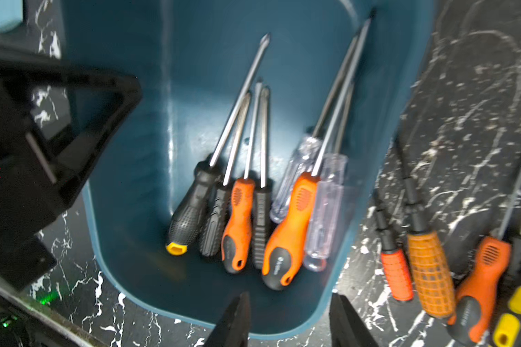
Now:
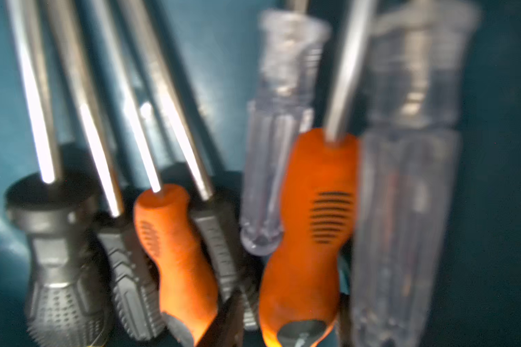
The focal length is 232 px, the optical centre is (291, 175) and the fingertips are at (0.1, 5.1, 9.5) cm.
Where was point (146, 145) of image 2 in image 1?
[248, 160]
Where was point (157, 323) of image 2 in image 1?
[216, 247]
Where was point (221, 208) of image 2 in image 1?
[267, 192]
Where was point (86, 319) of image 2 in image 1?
[194, 228]
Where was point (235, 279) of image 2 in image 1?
[262, 229]
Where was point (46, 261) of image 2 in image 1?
[197, 194]
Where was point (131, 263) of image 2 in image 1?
[221, 207]
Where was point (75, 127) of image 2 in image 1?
[228, 150]
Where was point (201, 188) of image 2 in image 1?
[261, 182]
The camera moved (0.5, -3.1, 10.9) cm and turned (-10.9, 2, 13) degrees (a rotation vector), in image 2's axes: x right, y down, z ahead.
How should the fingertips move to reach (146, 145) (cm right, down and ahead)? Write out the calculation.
In image 1: (248, 160)
Lens distortion: small
With the camera's turn undone = (248, 160) rotated by (10.9, -2, -13) degrees = (231, 126)
Parallax in x = 231 − 146 = 85 px
Pixels from centre = 231 − 291 = -60 px
Depth = (focal length × move right − pixels from centre × move ahead) / parallax = (232 × 0.5 − (-60) × 10.9) / 85 = (116 − (-654)) / 85 = 770 / 85 = 9.1 cm
Right of the camera = (x − centre x) × depth / focal length = (146 − 291) × 9.1 / 232 = -5.7 cm
Down from the camera = (y − centre y) × depth / focal length = (145 − 175) × 9.1 / 232 = -1.2 cm
Offset = (right, down, depth) − fingertips = (-5.7, -1.2, 9.1) − (0.1, 5.1, 9.5) = (-5.8, -6.3, -0.4) cm
Between the fingers? no
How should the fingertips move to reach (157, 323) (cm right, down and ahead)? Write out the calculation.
In image 1: (216, 247)
Lens distortion: small
With the camera's turn undone = (216, 247) rotated by (10.9, -2, -13) degrees = (223, 217)
Parallax in y = 217 − 323 = -106 px
Pixels from centre = 217 − 175 = 42 px
Depth = (focal length × move down − pixels from centre × move ahead) / parallax = (232 × (-3.1) − 42 × 10.9) / (-106) = (-719.2 − 457.8) / (-106) = -1177 / (-106) = 11.1 cm
Right of the camera ≈ -6.4 cm
Down from the camera ≈ 6.6 cm
Offset = (right, down, depth) − fingertips = (-6.4, 6.6, 11.1) − (0.1, 5.1, 9.5) = (-6.5, 1.5, 1.6) cm
Between the fingers? no
